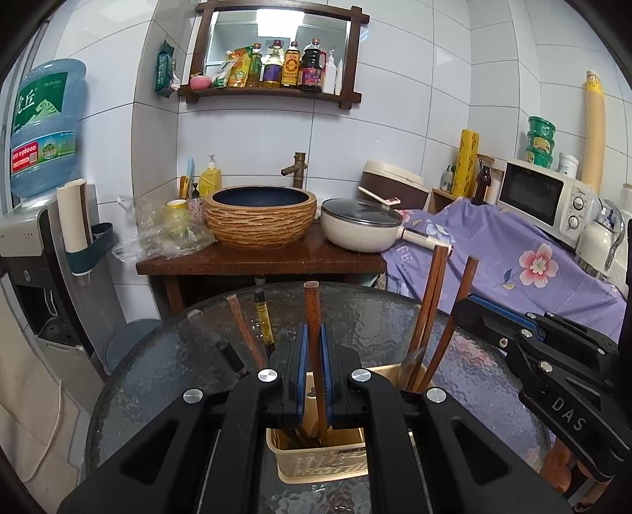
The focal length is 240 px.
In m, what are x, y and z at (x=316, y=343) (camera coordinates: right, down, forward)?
(0.000, 0.039, 0.120)

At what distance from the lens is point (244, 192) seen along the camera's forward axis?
2.920 ft

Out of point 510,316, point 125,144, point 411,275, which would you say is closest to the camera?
point 510,316

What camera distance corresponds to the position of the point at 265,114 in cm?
85.8

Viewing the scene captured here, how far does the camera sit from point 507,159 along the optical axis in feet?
2.63

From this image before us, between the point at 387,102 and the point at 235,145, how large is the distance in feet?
2.37

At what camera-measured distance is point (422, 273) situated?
2.438 ft

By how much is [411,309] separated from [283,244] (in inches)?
16.40

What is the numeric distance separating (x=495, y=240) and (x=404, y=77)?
2.838ft

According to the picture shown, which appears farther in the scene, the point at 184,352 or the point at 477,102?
the point at 477,102

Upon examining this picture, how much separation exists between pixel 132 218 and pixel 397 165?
1143mm

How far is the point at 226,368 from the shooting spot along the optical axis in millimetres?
349

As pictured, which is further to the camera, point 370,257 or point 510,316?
point 370,257

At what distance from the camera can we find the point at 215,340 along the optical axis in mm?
397

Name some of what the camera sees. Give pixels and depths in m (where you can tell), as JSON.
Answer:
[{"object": "lidded cream pan", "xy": [362, 225], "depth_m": 0.702}, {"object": "cream slotted basket", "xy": [321, 462], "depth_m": 0.145}, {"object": "woven basin", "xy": [261, 218], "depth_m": 0.642}, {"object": "round glass table", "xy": [158, 356]}, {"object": "microwave", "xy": [545, 198]}, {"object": "water dispenser", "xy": [36, 245]}]

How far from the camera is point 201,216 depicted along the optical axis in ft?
2.54

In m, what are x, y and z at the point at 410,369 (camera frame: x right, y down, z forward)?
(0.084, 0.092, 0.189)

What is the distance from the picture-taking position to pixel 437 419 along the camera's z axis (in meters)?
0.05
